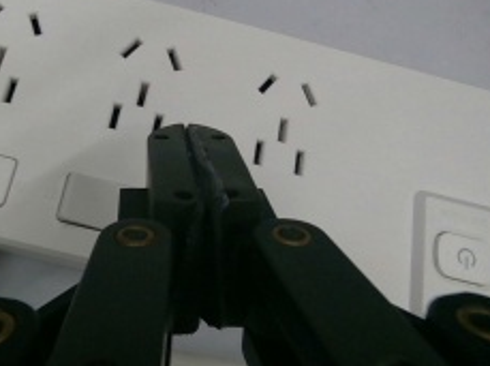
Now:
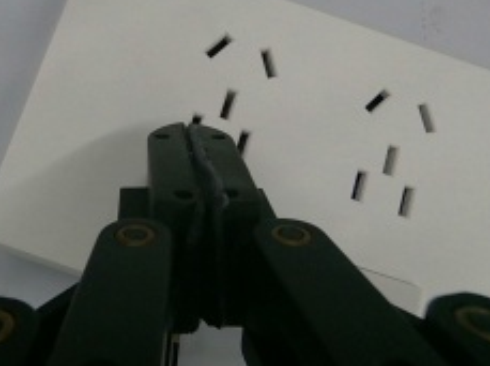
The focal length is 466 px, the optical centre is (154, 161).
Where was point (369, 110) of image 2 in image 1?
[124, 56]
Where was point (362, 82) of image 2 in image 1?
[119, 34]
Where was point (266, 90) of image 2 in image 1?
[33, 45]
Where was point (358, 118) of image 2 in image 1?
[114, 63]
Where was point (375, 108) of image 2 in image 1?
[130, 54]
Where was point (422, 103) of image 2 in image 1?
[171, 48]
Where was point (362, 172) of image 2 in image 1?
[118, 106]
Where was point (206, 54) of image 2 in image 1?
out of view
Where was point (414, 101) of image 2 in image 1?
[163, 46]
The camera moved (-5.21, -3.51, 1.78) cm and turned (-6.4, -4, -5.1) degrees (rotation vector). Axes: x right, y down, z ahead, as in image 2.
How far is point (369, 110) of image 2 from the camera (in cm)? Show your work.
Same point in image 1: (124, 56)
Lens distortion: small
Without the rotation = (124, 56) rotated by (6.4, 4, 5.1) degrees = (168, -1)
Disparity in x = 168 − 369 = -201 px
Pixels from centre = 168 − 154 = 14 px
Depth = (focal length × move right − pixels from centre × move ahead) ÷ disparity = (466 × (-5.21) − 14 × 1.78) ÷ (-201) = (-2427.86 − 24.92) ÷ (-201) = -2452.78 ÷ (-201) = 12.2 cm
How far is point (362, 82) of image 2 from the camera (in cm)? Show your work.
Same point in image 1: (119, 34)
Lens distortion: small
Without the rotation = (119, 34) rotated by (6.4, 4, 5.1) degrees = (165, -25)
Disparity in x = 165 − 362 = -197 px
Pixels from centre = 165 − 154 = 11 px
Depth = (focal length × move right − pixels from centre × move ahead) ÷ disparity = (466 × (-5.21) − 11 × 1.78) ÷ (-197) = (-2427.86 − 19.58) ÷ (-197) = -2447.44 ÷ (-197) = 12.4 cm
